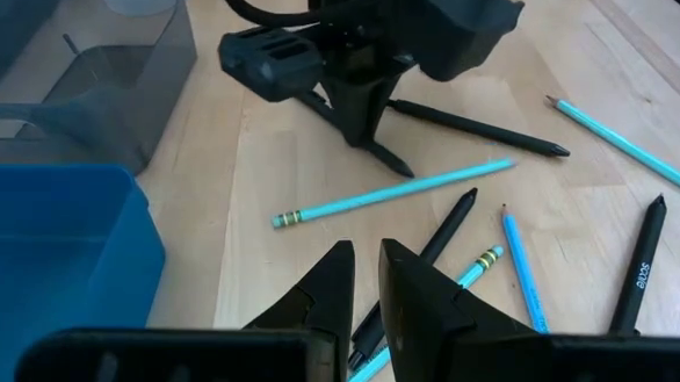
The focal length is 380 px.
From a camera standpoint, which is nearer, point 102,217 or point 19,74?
point 102,217

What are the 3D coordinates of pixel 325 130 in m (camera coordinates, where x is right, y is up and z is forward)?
(-0.012, 0.049, 0.306)

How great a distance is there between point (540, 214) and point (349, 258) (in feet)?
0.698

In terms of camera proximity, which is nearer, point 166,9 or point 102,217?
point 102,217

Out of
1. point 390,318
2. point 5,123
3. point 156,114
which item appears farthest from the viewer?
point 156,114

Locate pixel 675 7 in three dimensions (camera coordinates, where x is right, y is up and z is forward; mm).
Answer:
(367, 201, 415)

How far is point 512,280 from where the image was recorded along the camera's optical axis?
0.747ft

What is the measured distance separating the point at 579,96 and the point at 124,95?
35.8 cm

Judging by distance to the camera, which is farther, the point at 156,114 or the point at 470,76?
the point at 470,76

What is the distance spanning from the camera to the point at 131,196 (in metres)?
0.186

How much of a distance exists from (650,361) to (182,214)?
262 millimetres

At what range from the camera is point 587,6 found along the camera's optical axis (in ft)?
1.375

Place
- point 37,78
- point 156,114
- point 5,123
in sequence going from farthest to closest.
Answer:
point 37,78, point 156,114, point 5,123

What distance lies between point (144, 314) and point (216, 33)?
30.4 centimetres

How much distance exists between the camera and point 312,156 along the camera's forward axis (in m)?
0.289

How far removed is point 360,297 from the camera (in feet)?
0.728

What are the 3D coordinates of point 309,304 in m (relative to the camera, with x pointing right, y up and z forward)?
(-0.005, -0.020, 0.066)

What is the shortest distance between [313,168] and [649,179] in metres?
0.243

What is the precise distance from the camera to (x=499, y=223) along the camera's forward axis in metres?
0.252

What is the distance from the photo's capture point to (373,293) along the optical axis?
0.223 metres

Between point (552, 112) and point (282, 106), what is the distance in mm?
228

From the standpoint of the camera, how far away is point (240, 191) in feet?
0.885

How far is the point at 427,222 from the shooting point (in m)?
0.253
